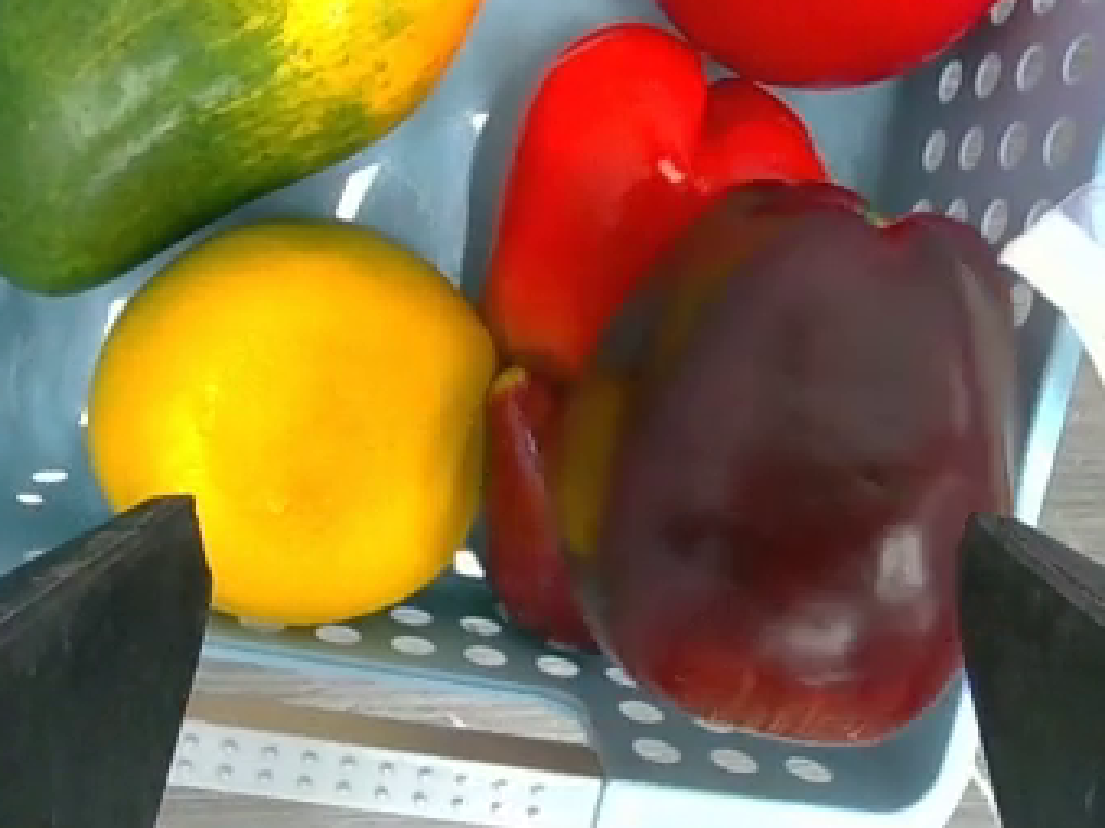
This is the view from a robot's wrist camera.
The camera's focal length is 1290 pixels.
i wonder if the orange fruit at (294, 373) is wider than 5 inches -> No
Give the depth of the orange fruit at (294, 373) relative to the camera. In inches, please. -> 8.7
